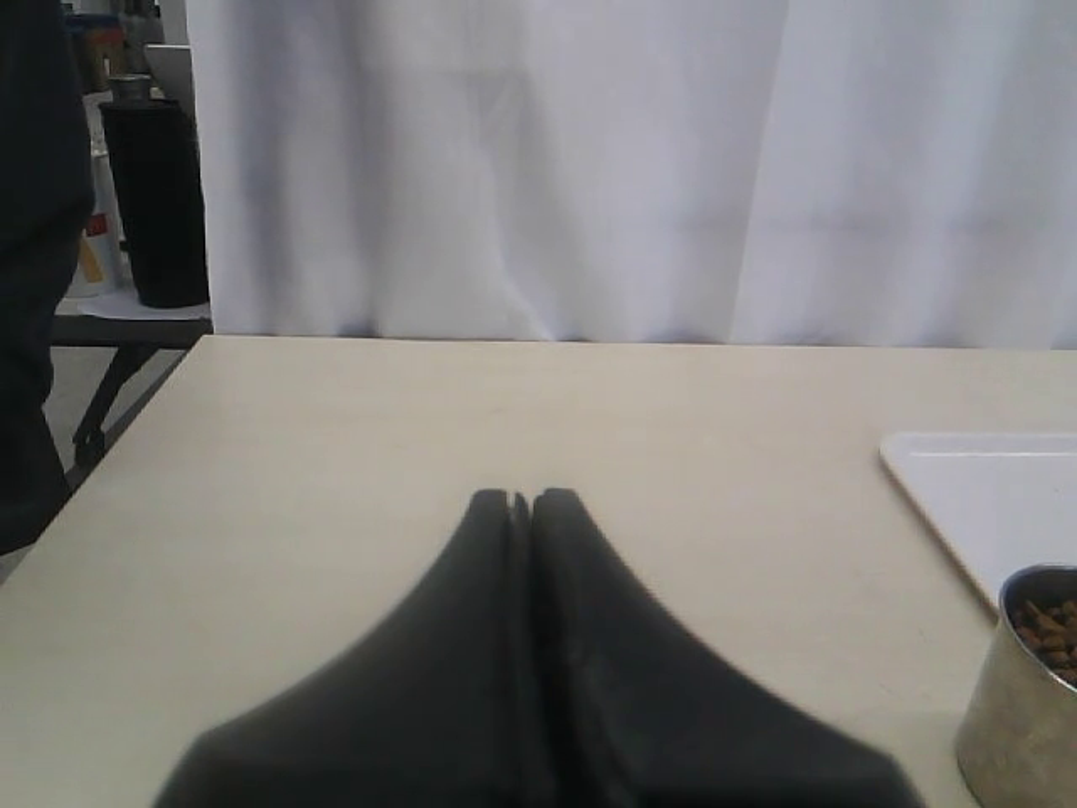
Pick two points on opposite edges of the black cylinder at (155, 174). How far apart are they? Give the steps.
Physical size ≈ 19.9 cm
Edge pixels: (143, 100), (178, 307)
Size in pixels = √((178 − 143)² + (307 − 100)²) = 210 px
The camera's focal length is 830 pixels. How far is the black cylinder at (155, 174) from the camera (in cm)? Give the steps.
Depth = focal length × physical size ÷ size in pixels = 830 × 19.9 ÷ 210 = 78.7 cm
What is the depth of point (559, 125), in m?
0.608
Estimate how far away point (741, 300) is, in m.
0.690
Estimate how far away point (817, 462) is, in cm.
55.4
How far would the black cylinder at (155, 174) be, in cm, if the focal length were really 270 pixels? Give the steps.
Depth = focal length × physical size ÷ size in pixels = 270 × 19.9 ÷ 210 = 25.6 cm
